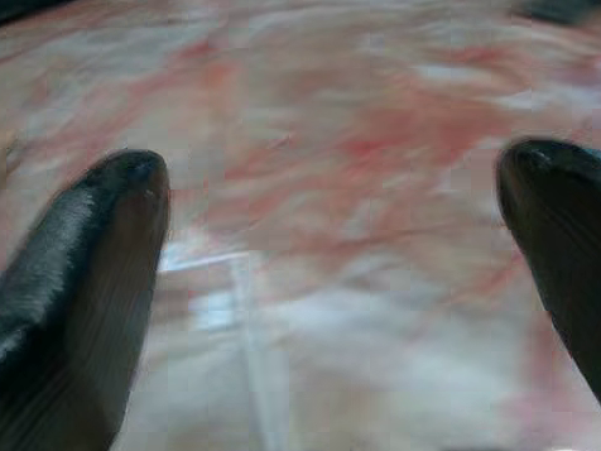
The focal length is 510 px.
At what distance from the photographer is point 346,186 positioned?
298mm

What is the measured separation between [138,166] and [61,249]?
1.02 inches

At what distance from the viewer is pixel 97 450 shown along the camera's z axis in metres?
0.072

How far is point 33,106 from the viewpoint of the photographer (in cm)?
43.6

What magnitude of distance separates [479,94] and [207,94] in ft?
0.701

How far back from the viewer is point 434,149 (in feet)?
1.057

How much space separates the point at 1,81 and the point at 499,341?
20.28 inches

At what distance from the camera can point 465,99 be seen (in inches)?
14.79

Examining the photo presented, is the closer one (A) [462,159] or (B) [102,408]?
(B) [102,408]

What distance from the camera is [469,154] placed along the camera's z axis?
0.314m

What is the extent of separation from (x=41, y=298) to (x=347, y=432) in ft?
0.479

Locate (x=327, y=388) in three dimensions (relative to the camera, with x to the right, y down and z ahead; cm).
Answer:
(1.0, 6.1, 19.5)

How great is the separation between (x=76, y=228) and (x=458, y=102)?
349 mm

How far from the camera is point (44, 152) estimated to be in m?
0.364

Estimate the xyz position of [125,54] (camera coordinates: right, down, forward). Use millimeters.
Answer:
(-184, -179, 528)

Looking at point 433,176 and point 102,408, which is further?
point 433,176

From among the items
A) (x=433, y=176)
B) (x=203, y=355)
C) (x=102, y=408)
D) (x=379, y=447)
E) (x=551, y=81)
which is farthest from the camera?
(x=551, y=81)

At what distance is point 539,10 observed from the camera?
502mm

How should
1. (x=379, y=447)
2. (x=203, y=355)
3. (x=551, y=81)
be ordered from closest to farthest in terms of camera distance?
(x=379, y=447)
(x=203, y=355)
(x=551, y=81)

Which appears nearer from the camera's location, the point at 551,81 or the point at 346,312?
the point at 346,312

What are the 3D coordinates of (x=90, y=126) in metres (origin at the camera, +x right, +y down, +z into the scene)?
(-0.163, -0.076, 0.391)

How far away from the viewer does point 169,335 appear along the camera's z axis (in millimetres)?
221

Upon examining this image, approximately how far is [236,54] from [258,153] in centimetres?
20.1
